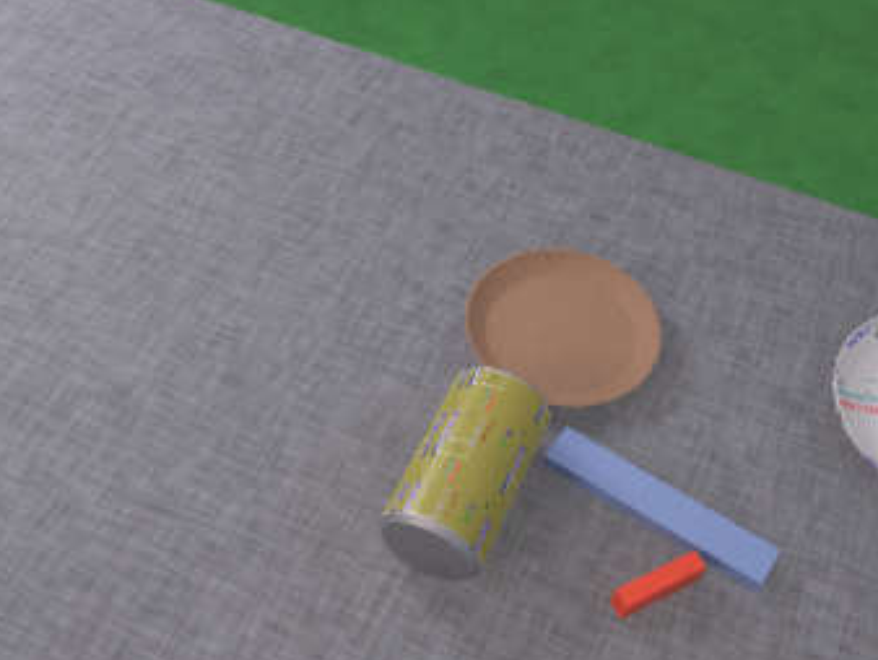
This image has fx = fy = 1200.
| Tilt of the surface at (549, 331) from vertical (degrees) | 90° |
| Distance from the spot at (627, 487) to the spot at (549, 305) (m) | 0.154 m |
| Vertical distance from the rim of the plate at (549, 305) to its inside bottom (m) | 0.010 m |
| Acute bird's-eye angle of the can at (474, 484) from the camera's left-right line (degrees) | 66° |
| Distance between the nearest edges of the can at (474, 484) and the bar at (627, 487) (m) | 0.010 m |
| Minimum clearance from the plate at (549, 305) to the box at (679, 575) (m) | 0.116 m |
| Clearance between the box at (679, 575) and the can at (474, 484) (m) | 0.076 m |
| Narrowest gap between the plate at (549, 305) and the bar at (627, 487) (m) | 0.014 m |
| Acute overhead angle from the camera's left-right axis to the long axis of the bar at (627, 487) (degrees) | 33° |
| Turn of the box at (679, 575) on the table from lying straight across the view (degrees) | 29° |
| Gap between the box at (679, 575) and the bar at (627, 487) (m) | 0.008 m |
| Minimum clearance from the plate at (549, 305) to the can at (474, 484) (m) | 0.019 m |
